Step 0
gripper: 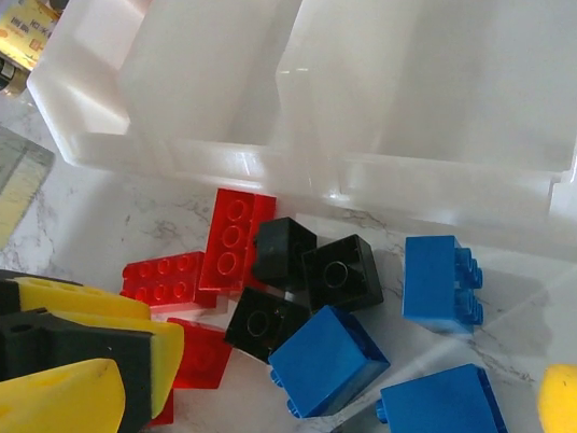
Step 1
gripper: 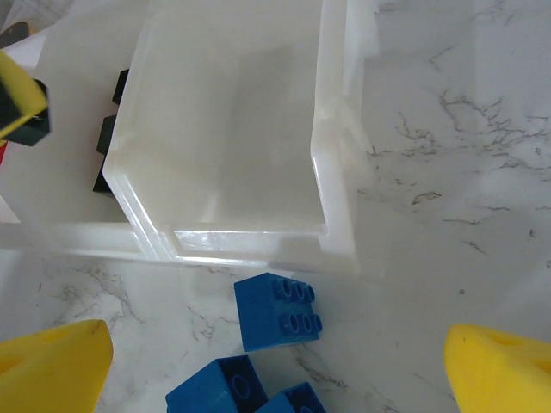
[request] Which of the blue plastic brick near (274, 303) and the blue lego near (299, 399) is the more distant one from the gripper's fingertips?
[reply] blue lego
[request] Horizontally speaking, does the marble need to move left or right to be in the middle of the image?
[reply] left
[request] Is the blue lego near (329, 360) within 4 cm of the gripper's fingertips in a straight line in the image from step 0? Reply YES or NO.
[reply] NO
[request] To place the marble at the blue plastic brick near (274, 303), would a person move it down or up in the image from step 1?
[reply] down
